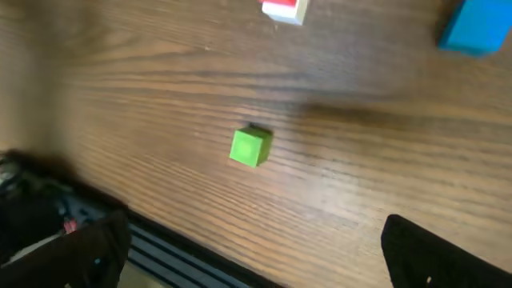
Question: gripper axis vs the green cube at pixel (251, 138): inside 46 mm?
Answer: yes

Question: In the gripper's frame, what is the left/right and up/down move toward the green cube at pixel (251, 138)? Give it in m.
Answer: left: 0.005 m; down: 0.024 m

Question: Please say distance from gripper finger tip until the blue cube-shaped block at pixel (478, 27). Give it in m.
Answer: ~0.168 m

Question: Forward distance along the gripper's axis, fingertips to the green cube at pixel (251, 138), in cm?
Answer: ~12.2 cm

